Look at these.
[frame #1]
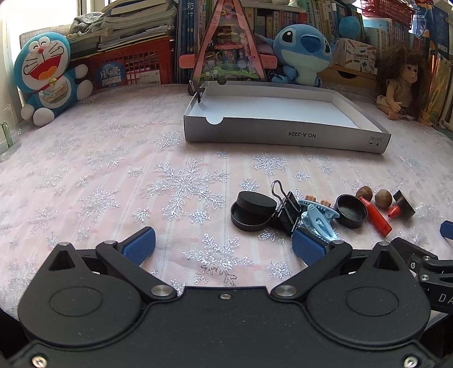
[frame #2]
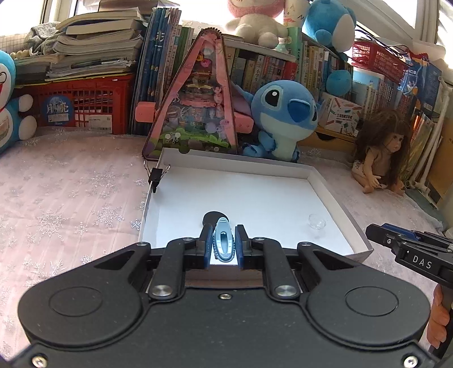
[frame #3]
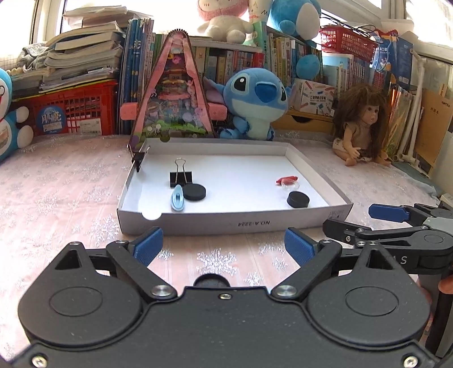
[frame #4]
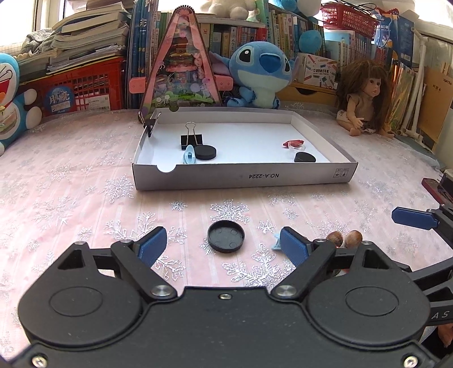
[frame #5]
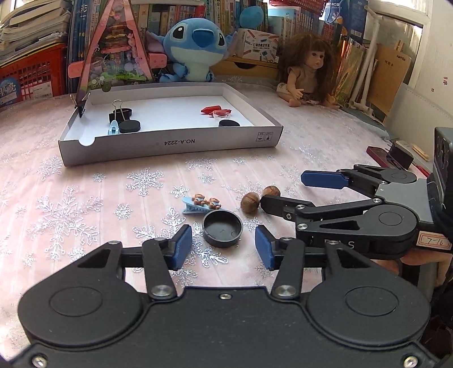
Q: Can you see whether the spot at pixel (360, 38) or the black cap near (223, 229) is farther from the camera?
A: The spot at pixel (360, 38)
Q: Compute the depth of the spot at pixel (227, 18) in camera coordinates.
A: 19.7in
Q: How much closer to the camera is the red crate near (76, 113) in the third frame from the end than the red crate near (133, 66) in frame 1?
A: 2.8in
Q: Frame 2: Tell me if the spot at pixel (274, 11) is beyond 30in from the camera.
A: Nope
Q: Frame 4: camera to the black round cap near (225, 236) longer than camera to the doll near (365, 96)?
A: Nope
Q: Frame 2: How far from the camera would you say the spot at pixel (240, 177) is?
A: 15.0in
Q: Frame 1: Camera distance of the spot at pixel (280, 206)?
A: 6.7in
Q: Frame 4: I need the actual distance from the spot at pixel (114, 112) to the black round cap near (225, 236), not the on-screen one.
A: 16.8in
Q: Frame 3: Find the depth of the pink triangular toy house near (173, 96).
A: 15.2in
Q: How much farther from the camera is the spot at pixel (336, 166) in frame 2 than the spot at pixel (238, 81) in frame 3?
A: 4.7in
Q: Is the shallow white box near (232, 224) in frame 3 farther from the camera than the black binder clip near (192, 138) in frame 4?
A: Nope
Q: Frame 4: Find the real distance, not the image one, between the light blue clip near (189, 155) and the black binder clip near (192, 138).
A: 1.8in
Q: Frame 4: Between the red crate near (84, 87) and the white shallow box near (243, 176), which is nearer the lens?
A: The white shallow box
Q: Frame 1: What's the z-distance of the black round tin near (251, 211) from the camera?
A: 6.3in
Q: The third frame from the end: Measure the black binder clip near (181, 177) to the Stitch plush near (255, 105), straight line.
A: 8.6in
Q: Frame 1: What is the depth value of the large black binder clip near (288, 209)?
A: 6.4in
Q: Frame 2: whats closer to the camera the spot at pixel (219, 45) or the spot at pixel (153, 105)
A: The spot at pixel (219, 45)
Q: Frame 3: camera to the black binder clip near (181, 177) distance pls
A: 12.2in
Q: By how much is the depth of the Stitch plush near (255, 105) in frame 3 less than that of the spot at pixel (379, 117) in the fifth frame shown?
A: 10.5in
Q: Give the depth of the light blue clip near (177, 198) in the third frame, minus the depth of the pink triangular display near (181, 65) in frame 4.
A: -4.4in
